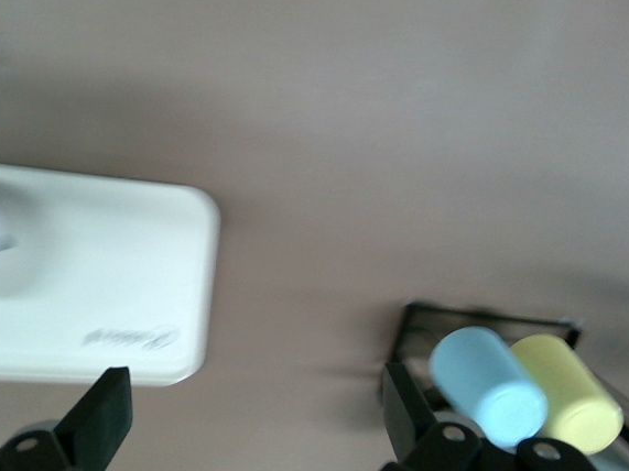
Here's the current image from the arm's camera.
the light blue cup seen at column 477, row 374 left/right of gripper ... right
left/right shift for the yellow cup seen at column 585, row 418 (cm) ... right 26.0
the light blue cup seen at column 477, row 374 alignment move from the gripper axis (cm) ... right 17.0, down 9.1
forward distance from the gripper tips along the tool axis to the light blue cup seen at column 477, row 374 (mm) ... 183
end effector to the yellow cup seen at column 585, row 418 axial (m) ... 0.180
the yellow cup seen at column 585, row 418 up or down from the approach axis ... down
